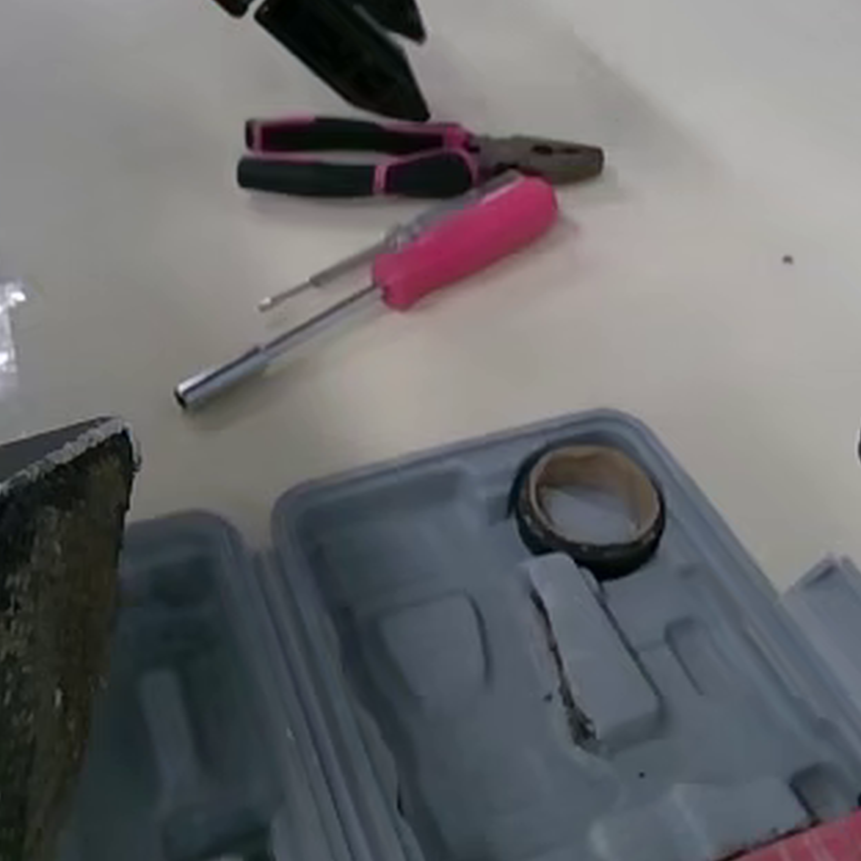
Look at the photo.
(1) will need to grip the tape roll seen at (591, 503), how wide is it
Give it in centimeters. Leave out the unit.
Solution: 4.3
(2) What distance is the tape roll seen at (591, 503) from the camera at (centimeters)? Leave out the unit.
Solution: 31.7
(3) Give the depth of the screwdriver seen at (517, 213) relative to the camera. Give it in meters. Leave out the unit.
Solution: 0.410
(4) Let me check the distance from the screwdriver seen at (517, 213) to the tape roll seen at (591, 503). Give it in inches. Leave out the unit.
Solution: 5.4
